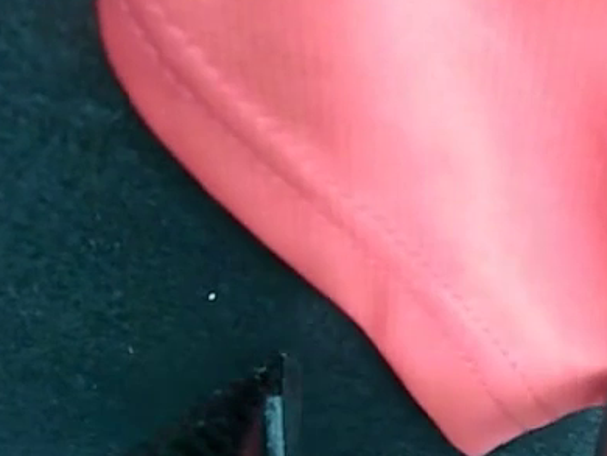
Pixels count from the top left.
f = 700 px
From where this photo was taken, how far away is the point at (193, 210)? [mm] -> Its depth is about 124 millimeters.
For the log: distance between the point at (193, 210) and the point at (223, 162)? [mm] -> Approximately 13 millimeters.
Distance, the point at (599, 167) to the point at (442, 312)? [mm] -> It's about 33 millimeters.
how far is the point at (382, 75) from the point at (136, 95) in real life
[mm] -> I get 38 millimeters.
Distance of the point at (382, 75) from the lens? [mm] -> Maybe 103 millimeters.
